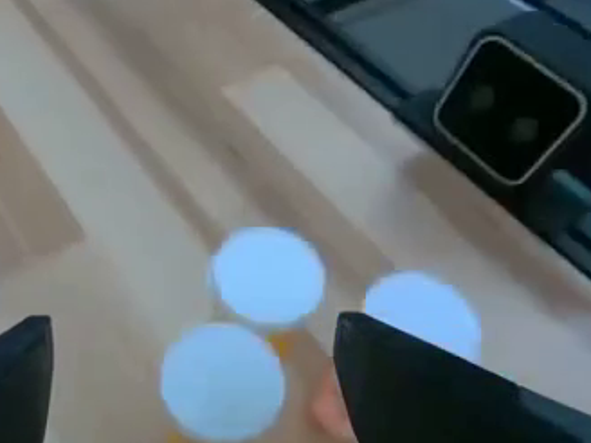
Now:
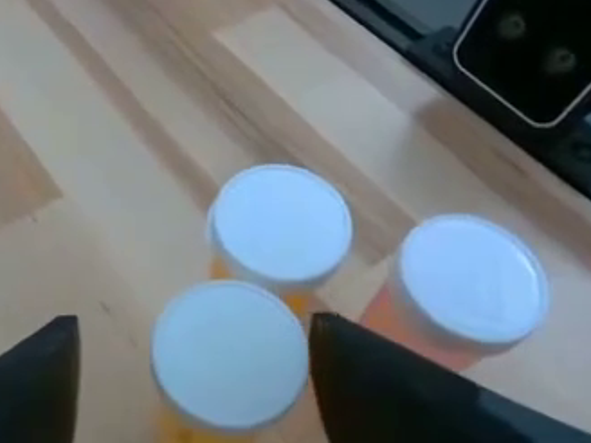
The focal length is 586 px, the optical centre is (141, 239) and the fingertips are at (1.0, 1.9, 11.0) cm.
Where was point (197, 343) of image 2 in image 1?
[197, 370]
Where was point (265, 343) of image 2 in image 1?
[251, 371]
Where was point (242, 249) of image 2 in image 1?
[234, 298]
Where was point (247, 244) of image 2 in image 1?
[238, 292]
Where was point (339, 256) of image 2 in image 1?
[313, 304]
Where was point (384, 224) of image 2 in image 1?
[363, 271]
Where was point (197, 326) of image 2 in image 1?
[197, 357]
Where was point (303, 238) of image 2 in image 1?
[283, 289]
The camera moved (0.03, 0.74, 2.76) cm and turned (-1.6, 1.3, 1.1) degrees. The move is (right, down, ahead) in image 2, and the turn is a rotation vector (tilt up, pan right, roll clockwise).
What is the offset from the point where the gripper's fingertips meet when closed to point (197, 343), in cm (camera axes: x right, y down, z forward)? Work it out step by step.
Match in image 1: (197, 370)
Lens distortion: small
With the camera's turn undone = (197, 370) rotated by (1.6, -1.3, -1.1) degrees = (186, 352)
Disparity in x = 186 - 197 = -11 px
Pixels from centre = 186 - 141 = 45 px
Depth = (focal length × move right - pixels from centre × move ahead) / disparity = (586 × 0.03 - 45 × 2.76) / (-11) = (17.58 - 124.2) / (-11) = -106.62 / (-11) = 9.7 cm
Right of the camera = (x - centre x) × depth / focal length = (197 - 141) × 9.7 / 586 = 0.9 cm
Down from the camera = (y - centre y) × depth / focal length = (343 - 239) × 9.7 / 586 = 1.7 cm
From the fingertips = (right, down, depth) - fingertips = (0.9, 1.7, 9.7) - (1.0, 1.9, 11.0) = (-0.1, -0.2, -1.3) cm
Between the fingers? yes
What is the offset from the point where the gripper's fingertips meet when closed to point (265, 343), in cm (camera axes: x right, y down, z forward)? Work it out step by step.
Match in image 1: (251, 371)
Lens distortion: small
With the camera's turn undone = (251, 371) rotated by (1.6, -1.3, -1.1) degrees = (239, 351)
Disparity in x = 239 - 265 = -26 px
Pixels from centre = 239 - 141 = 98 px
Depth = (focal length × move right - pixels from centre × move ahead) / disparity = (586 × 0.03 - 98 × 2.76) / (-26) = (17.58 - 270.48) / (-26) = -252.9 / (-26) = 9.7 cm
Right of the camera = (x - centre x) × depth / focal length = (265 - 141) × 9.7 / 586 = 2.1 cm
Down from the camera = (y - centre y) × depth / focal length = (343 - 239) × 9.7 / 586 = 1.7 cm
From the fingertips = (right, down, depth) - fingertips = (2.1, 1.7, 9.7) - (1.0, 1.9, 11.0) = (1.1, -0.2, -1.3) cm
Between the fingers? yes
